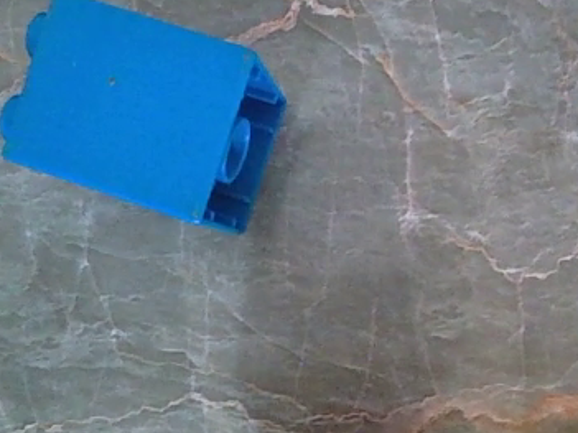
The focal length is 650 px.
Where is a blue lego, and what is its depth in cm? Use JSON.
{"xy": [139, 107], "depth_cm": 11.2}
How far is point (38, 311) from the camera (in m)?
0.145
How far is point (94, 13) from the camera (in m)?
0.112
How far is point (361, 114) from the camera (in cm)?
14.1
